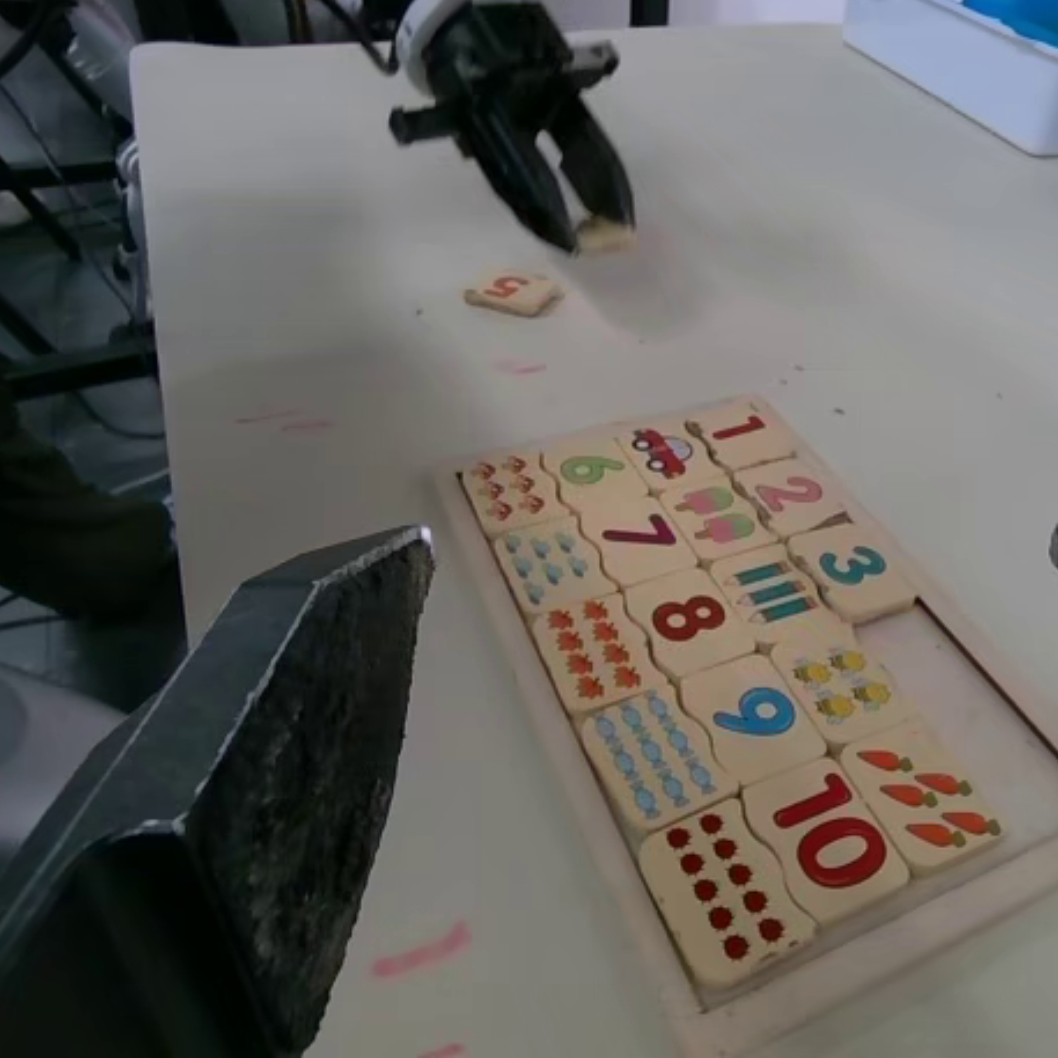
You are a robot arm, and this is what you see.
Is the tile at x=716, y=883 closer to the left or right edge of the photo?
right
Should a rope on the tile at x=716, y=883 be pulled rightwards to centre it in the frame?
no
